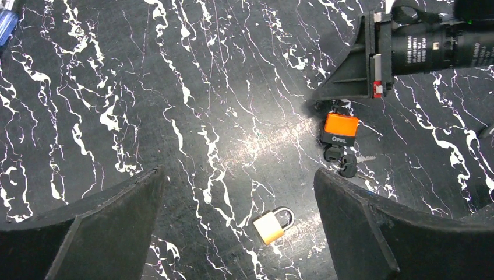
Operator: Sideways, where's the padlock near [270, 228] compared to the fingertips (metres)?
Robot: 0.041 m to the right.
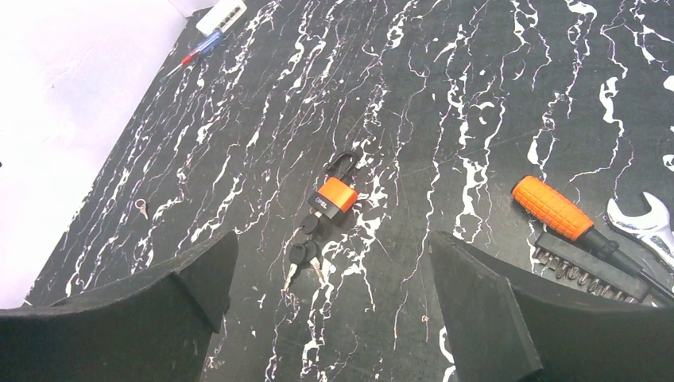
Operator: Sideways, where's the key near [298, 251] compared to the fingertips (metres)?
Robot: 0.040 m to the left.
